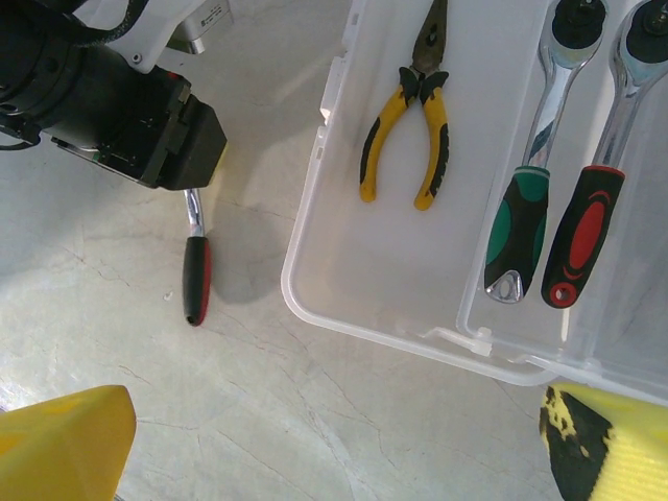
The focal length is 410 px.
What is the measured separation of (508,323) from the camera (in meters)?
0.19

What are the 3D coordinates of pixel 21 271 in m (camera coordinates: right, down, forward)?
(-0.272, 0.018, 0.360)

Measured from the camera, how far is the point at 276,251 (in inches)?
12.19

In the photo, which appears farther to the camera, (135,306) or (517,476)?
(135,306)

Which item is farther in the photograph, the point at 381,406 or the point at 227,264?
the point at 227,264

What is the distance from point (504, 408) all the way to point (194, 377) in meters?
0.23

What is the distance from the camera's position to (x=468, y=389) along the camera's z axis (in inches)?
10.80

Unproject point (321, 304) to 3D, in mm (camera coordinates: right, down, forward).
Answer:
(-5, 38, 298)

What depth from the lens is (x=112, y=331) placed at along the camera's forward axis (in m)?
0.34

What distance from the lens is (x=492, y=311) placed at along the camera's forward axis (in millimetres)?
190

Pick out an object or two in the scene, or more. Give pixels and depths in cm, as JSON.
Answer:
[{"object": "green-handled ratchet", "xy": [527, 209], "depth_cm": 18.9}, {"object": "open translucent case", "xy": [355, 328], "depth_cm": 22.2}, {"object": "red-handled ratchet", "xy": [583, 235], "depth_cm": 18.3}]

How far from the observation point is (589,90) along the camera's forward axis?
20.4 centimetres

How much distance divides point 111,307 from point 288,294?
0.629 ft

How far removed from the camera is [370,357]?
29.0cm

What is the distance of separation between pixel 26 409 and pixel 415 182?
252mm

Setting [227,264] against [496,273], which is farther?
[227,264]

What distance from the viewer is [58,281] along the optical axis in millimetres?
350

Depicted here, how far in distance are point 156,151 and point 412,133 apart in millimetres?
169
